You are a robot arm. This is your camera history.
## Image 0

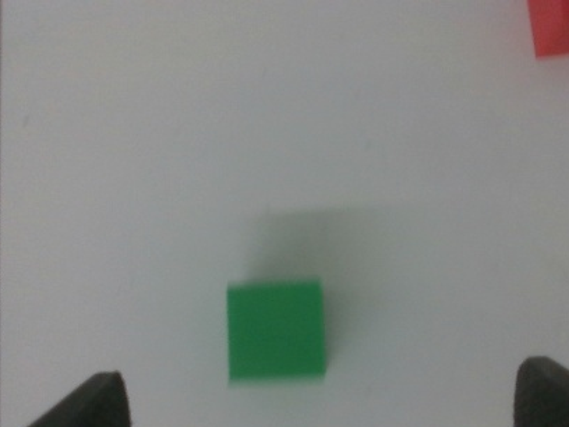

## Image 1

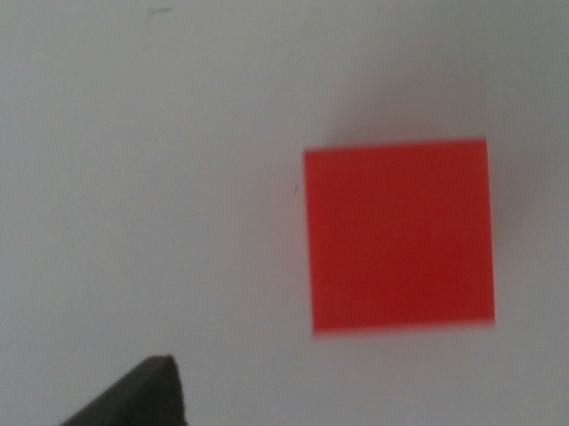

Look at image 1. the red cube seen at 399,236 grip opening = 4.9 centimetres
